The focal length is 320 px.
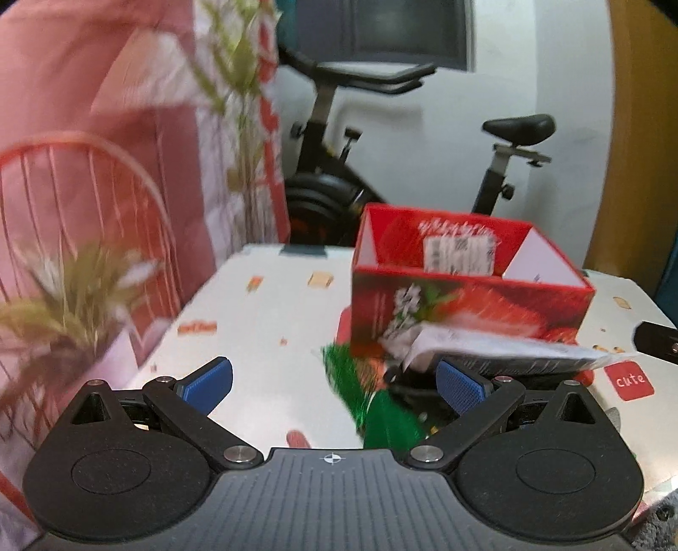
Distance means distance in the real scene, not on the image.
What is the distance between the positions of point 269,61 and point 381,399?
0.78 metres

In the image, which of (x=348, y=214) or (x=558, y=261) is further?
(x=348, y=214)

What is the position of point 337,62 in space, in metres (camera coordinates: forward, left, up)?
(0.996, -0.013, 0.855)

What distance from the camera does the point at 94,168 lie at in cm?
24.6

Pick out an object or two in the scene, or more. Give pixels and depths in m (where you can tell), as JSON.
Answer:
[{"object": "pink curtain", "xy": [106, 106], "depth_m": 0.236}, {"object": "green crinkly bag", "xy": [373, 394]}]

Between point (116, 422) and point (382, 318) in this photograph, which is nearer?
point (116, 422)

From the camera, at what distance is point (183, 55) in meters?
0.34

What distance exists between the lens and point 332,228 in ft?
3.25

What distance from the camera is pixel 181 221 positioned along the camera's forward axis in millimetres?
436

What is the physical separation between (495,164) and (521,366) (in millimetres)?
787

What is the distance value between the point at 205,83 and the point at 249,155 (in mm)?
226

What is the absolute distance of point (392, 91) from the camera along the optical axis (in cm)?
90.7

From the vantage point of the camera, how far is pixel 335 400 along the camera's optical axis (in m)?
0.32

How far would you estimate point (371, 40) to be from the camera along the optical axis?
93.4 cm

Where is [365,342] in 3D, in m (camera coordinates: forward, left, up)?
(0.365, -0.036, -0.068)

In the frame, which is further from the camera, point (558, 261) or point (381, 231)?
point (381, 231)

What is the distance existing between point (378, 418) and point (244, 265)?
16.65 inches

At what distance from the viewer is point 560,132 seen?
0.73m
